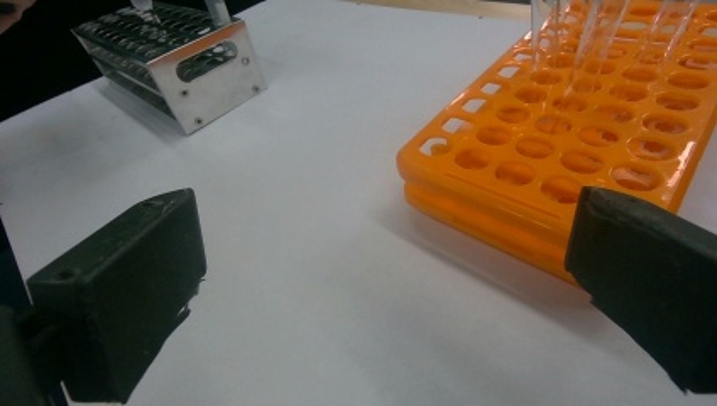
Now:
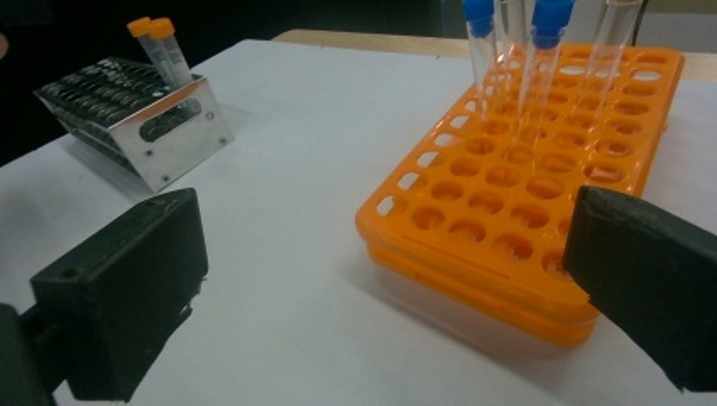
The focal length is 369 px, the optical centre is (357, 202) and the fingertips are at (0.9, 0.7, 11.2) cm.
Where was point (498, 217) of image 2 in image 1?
[547, 161]
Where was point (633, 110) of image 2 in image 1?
[700, 65]
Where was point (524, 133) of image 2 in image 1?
[578, 84]
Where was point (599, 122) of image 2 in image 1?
[661, 76]
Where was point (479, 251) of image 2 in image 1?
[527, 192]
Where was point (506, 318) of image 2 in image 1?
[546, 265]
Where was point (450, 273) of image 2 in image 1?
[495, 212]
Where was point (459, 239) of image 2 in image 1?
[506, 180]
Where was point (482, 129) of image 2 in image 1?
[533, 79]
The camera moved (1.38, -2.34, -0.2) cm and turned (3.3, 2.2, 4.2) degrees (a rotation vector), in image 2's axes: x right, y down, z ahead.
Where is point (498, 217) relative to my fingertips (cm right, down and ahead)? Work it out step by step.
Same point in image 1: (547, 161)
Lens distortion: small
With the camera's turn undone = (547, 161) rotated by (-3.3, -2.2, -4.2) degrees = (526, 170)
Shift in y = 170 - 217 = -47 px
Pixels from centre = 170 - 202 = -32 px
Depth = (focal length * move down - pixels from centre * move ahead) / shift = (369 * (-2.34) - (-32) * (-0.2)) / (-47) = (-863.46 - 6.4) / (-47) = -869.86 / (-47) = 18.5 cm
Right of the camera = (x - centre x) * depth / focal length = (498 - 357) * 18.5 / 369 = 7.1 cm
Down from the camera = (y - centre y) * depth / focal length = (217 - 202) * 18.5 / 369 = 0.8 cm
Offset = (right, down, depth) - fingertips = (7.1, 0.8, 18.5) - (0.9, 0.7, 11.2) = (6.2, 0.1, 7.3) cm
Between the fingers? no
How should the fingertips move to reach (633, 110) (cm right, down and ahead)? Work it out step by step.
Same point in image 1: (700, 65)
Lens distortion: small
With the camera's turn undone = (700, 65) rotated by (-3.3, -2.2, -4.2) degrees = (658, 70)
Shift in y = 70 - 110 = -40 px
Pixels from centre = 70 - 202 = -132 px
Depth = (focal length * move down - pixels from centre * move ahead) / shift = (369 * (-2.34) - (-132) * (-0.2)) / (-40) = (-863.46 - 26.4) / (-40) = -889.86 / (-40) = 22.2 cm
Right of the camera: about 16.8 cm
Down from the camera: about -5.6 cm
Offset = (right, down, depth) - fingertips = (16.8, -5.6, 22.2) - (0.9, 0.7, 11.2) = (15.9, -6.3, 11.0) cm
Between the fingers? no
